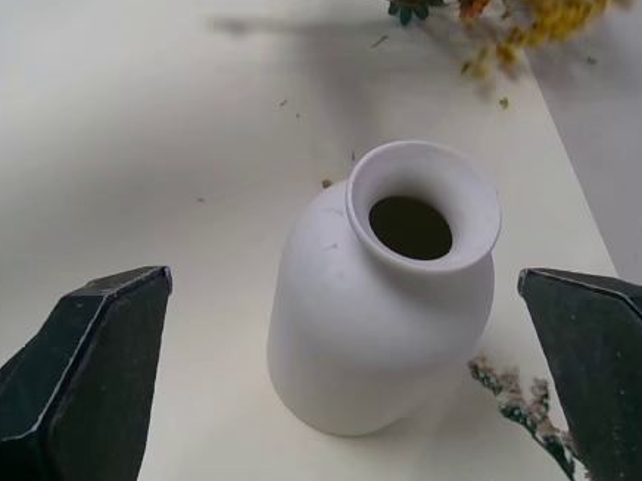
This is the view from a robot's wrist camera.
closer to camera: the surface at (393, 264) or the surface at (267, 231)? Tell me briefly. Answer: It's the surface at (393, 264).
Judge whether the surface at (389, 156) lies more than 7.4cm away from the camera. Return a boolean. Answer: true
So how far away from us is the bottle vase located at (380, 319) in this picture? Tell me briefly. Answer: Looks like 18.9cm.
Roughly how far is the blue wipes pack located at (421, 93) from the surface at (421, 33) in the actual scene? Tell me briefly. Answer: I can't tell, because I don't see any blue wipes pack.
